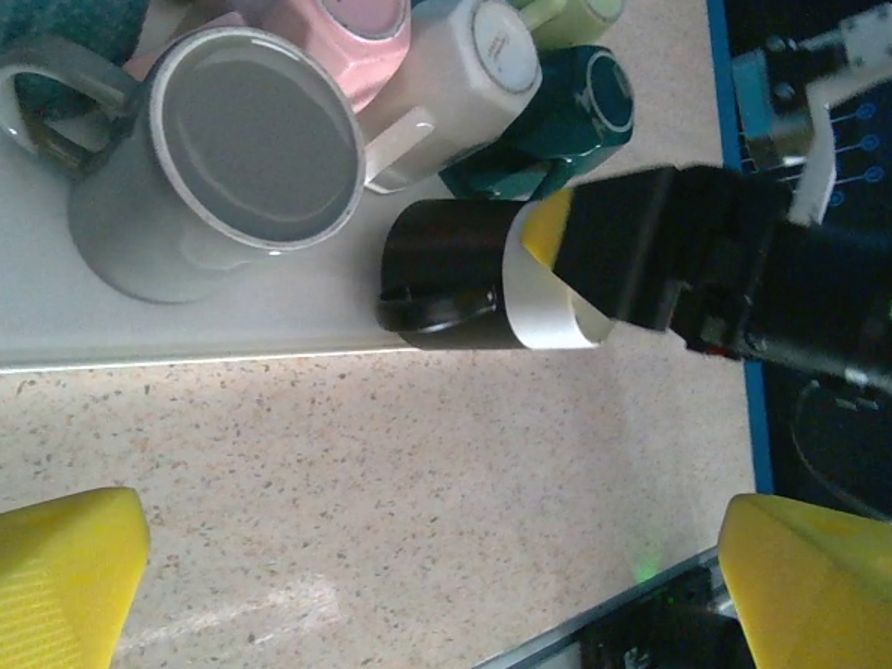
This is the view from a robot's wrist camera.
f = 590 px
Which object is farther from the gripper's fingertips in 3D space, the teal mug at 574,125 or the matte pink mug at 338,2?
the teal mug
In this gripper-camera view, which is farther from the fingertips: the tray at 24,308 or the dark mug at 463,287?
the tray
